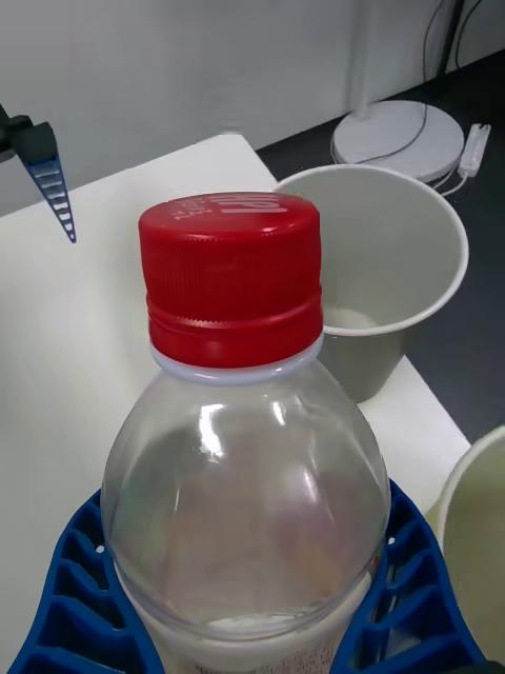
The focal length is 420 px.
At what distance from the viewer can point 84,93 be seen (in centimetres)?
146.8

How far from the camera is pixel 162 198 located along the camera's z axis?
0.79 metres

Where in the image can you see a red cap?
(231, 269)

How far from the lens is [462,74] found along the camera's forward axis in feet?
7.15

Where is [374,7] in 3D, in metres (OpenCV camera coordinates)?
(0.512, -1.355, 1.665)

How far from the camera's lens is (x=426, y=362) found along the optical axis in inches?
53.00

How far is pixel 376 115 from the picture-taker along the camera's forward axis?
6.589 feet

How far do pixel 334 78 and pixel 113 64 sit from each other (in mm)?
1004

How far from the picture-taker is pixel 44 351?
24.98 inches

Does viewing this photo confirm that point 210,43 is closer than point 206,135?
Yes

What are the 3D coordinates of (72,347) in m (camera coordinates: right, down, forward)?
(-0.271, 0.010, 0.635)

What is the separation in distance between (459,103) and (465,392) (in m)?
1.60

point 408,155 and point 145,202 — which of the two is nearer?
point 145,202

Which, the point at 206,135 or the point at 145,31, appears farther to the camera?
the point at 206,135

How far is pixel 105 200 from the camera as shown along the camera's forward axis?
2.645 feet

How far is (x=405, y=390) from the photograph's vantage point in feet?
1.78

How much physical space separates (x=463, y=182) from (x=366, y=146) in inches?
17.82

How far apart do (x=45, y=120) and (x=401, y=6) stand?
5.026 ft
